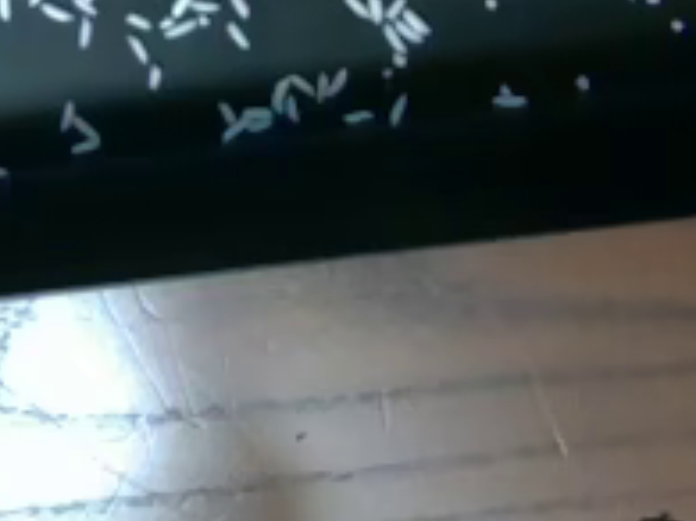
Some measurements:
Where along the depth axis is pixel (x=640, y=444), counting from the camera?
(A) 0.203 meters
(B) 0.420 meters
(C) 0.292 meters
C
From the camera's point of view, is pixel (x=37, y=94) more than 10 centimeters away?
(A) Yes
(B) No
A
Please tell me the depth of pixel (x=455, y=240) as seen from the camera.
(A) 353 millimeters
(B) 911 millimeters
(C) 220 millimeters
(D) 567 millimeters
C
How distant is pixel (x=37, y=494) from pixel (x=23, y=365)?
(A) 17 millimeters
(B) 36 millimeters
B
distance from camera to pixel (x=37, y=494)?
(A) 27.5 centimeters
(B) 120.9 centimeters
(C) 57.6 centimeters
A
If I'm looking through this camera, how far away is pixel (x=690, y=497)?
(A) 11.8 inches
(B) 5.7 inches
A
